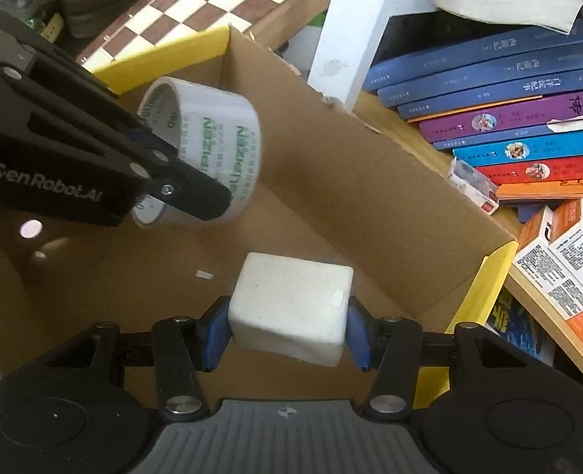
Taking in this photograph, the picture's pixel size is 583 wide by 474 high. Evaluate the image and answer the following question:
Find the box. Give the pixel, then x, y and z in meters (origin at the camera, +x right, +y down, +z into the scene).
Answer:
[366,190], at (0.047, -0.029, 0.213)

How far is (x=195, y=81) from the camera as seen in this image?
0.226 metres

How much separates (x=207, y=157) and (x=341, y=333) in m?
0.094

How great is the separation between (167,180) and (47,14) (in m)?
0.348

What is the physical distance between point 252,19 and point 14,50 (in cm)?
19.7

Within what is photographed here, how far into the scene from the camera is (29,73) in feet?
0.277

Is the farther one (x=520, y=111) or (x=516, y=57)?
(x=520, y=111)

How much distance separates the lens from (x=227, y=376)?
0.206 metres

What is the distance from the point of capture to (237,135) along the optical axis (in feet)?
0.522

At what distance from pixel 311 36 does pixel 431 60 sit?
120mm

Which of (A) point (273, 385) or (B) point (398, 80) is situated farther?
(B) point (398, 80)

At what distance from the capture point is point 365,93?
0.330 m

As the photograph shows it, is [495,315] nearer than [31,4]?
No

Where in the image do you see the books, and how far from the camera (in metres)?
[528,120], 0.230 metres

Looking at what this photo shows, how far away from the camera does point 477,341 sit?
79 millimetres

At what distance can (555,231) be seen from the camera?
0.222 metres

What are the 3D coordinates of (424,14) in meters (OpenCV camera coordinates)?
(0.122, -0.199, 0.250)

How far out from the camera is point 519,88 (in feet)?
0.731

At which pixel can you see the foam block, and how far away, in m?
(291, 311), 0.134 m

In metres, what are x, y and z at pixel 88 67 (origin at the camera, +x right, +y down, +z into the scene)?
(-0.190, -0.156, 0.256)

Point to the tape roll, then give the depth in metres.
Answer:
(207, 152), 0.149 metres
